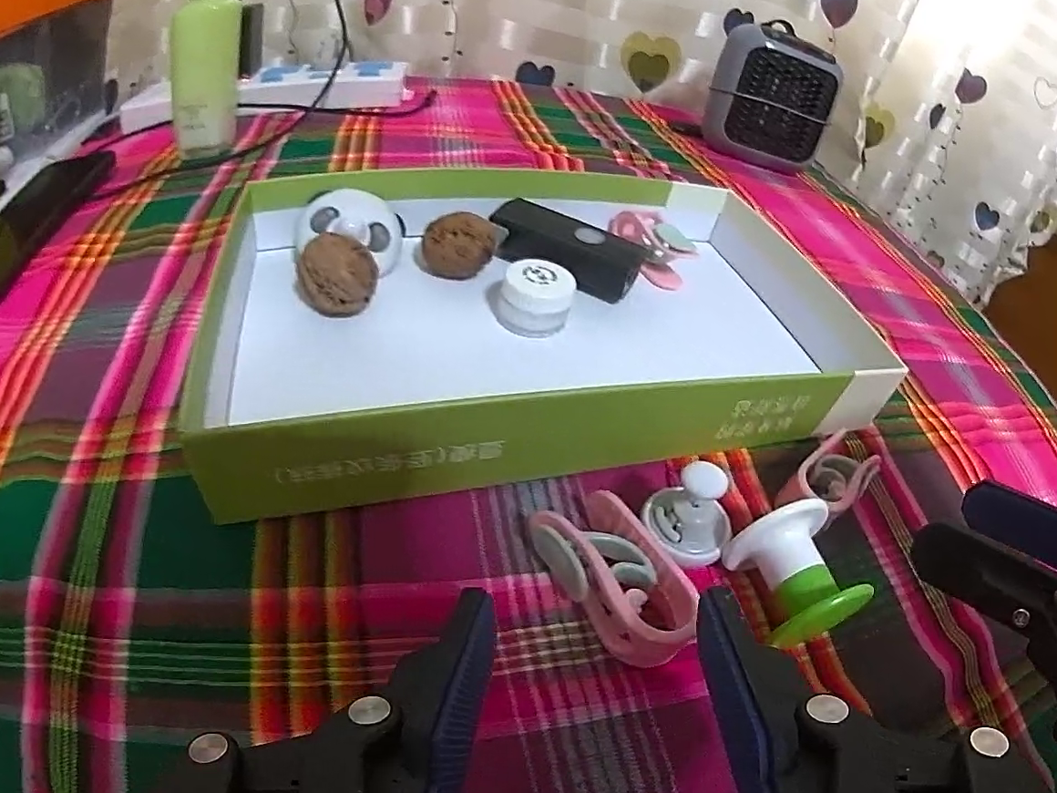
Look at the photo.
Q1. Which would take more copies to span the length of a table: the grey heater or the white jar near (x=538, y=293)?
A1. the white jar

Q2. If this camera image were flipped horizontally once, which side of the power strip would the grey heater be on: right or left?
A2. left

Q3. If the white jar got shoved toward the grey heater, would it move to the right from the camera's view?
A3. yes

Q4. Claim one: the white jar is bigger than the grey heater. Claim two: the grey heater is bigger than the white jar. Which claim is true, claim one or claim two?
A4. claim two

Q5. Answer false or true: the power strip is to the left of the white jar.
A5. true

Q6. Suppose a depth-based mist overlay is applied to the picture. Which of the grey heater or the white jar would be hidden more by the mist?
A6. the grey heater

